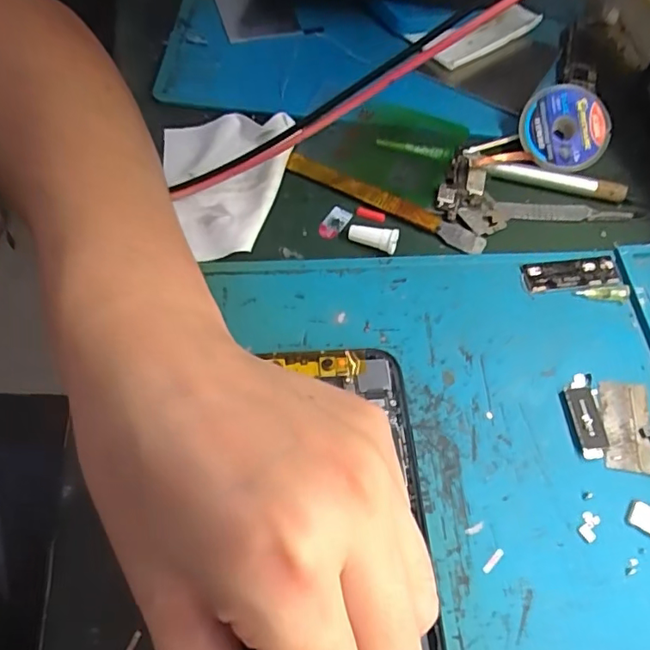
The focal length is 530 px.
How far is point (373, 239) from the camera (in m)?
0.24
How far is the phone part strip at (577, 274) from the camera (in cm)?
24.5
